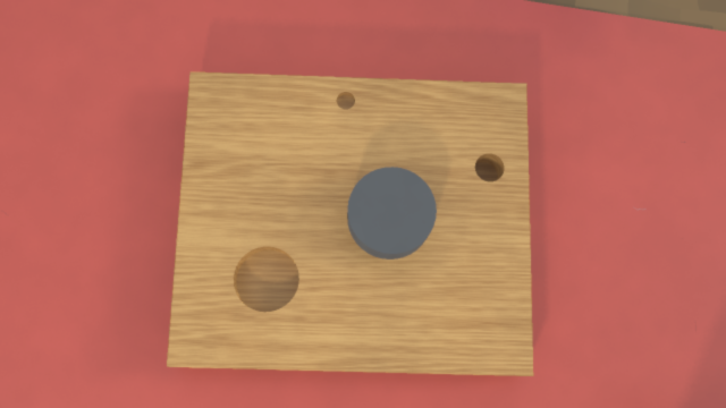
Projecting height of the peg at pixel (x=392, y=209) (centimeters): 2 centimeters
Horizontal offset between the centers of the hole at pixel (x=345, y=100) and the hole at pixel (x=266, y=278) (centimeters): 11 centimeters
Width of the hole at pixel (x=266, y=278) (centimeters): 3 centimeters
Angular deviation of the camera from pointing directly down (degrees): 13 degrees
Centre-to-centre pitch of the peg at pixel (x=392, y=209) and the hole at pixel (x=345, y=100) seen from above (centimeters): 7 centimeters
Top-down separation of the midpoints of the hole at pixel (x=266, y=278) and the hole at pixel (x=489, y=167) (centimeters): 13 centimeters
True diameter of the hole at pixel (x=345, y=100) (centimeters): 1 centimeter
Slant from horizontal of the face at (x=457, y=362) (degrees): 0 degrees
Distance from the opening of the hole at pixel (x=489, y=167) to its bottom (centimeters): 2 centimeters
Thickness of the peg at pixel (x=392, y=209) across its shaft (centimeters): 5 centimeters
